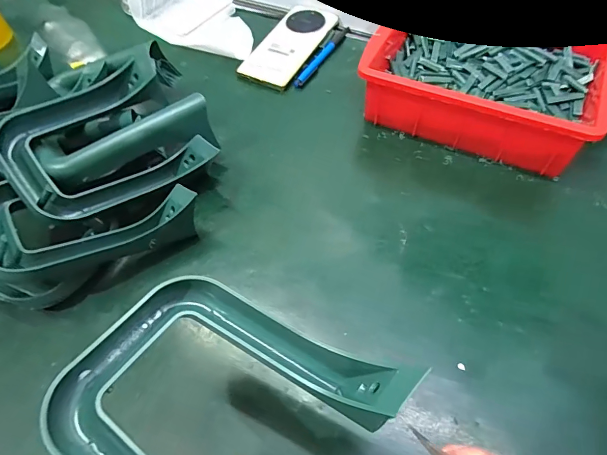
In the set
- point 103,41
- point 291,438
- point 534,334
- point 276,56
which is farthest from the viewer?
point 103,41

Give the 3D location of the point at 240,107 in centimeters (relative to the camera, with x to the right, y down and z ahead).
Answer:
(-8.0, -15.5, 50.0)

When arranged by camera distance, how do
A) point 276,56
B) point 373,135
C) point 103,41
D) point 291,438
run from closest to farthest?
1. point 291,438
2. point 373,135
3. point 276,56
4. point 103,41

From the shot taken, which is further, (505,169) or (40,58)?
(40,58)

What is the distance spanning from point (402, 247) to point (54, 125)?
34.8cm

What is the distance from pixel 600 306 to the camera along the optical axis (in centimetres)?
32.5

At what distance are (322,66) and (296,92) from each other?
55mm

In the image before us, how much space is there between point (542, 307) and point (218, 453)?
286 mm

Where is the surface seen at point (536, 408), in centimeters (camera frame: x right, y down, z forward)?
(17.9, 13.9, 28.9)

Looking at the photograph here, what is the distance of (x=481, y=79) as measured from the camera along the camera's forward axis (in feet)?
1.452

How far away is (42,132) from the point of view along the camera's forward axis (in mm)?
366

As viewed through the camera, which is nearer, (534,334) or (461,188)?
(534,334)

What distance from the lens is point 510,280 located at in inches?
13.36

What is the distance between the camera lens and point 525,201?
15.05 inches

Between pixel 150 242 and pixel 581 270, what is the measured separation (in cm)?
38.8

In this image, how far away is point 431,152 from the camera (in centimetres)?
42.7

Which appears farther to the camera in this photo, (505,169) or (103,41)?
(103,41)

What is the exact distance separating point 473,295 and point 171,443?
0.890ft

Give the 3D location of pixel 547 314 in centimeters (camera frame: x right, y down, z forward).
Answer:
(20.8, 7.4, 32.1)

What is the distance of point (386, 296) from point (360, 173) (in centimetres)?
14.8

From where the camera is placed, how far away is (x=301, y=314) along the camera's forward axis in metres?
0.341

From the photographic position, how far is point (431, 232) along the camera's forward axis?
0.373 meters

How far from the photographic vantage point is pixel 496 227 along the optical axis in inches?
14.56
